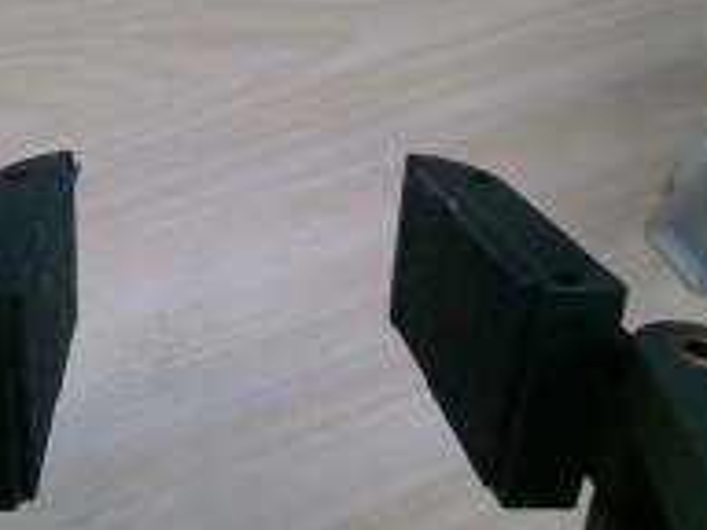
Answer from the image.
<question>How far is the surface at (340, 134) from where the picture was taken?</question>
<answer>23.6 centimetres.</answer>
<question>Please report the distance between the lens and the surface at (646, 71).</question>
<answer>29.2 centimetres.</answer>
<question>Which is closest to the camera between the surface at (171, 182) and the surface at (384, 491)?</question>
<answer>The surface at (384, 491).</answer>
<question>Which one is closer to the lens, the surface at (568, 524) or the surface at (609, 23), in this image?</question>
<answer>The surface at (568, 524).</answer>
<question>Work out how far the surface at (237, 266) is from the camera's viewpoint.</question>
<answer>19.9 centimetres.</answer>
